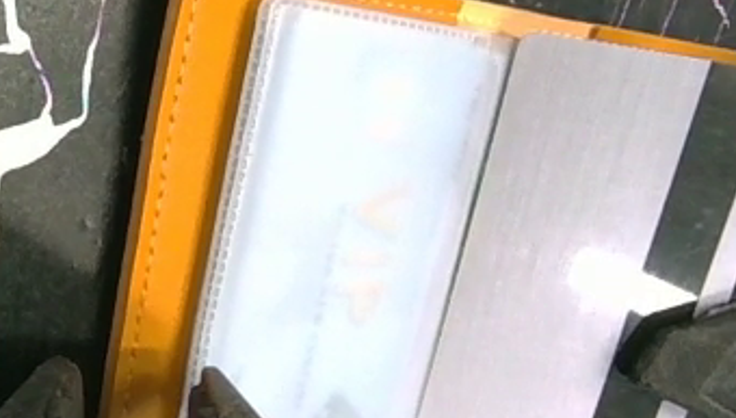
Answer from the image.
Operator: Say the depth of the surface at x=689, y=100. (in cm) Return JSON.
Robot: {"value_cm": 19.3}
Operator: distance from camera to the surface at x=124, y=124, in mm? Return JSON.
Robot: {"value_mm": 138}
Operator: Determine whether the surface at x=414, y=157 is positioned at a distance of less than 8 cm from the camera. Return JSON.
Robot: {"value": false}
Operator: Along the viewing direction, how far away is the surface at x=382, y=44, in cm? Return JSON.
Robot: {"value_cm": 15.9}
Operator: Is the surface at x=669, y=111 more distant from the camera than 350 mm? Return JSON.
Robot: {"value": false}
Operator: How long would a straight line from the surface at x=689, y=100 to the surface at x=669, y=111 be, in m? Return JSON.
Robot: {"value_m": 0.004}
